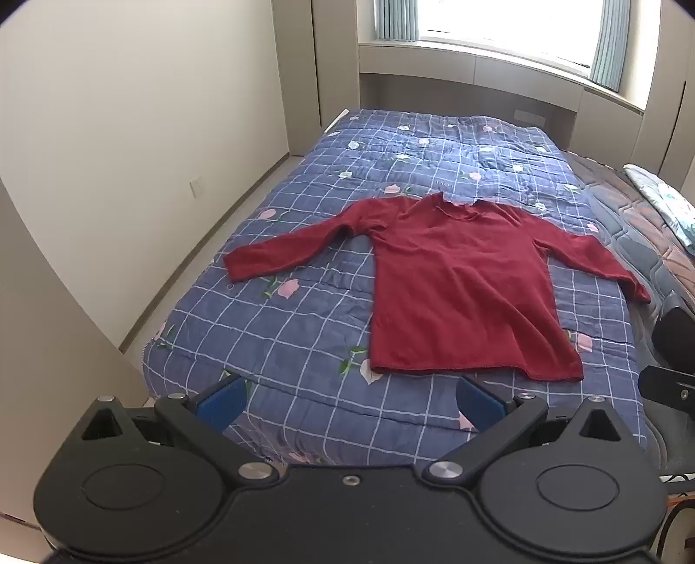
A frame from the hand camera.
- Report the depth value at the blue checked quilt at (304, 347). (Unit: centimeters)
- 54.9 centimetres.
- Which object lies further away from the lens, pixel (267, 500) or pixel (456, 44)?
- Pixel (456, 44).
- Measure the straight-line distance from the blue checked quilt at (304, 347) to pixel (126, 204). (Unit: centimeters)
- 111.3 centimetres.
